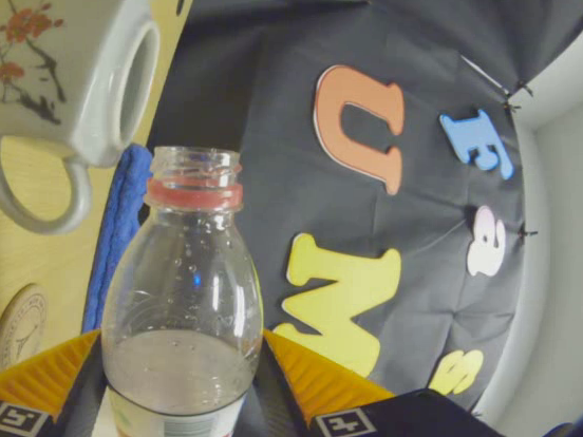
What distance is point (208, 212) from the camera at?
0.110 m.
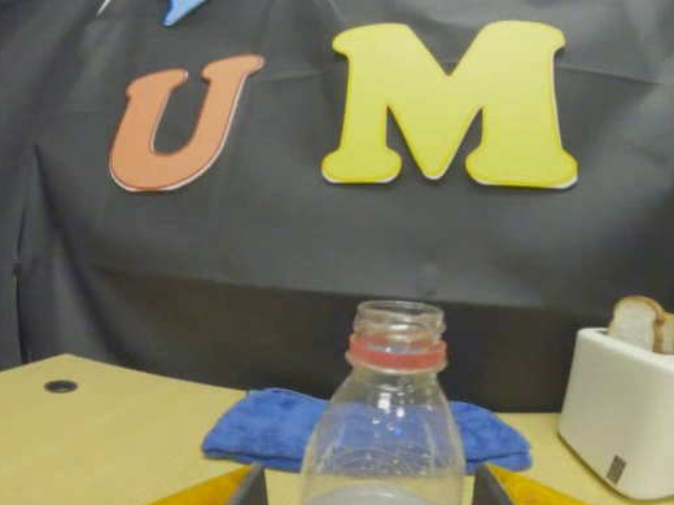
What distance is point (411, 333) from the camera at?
0.136 m.
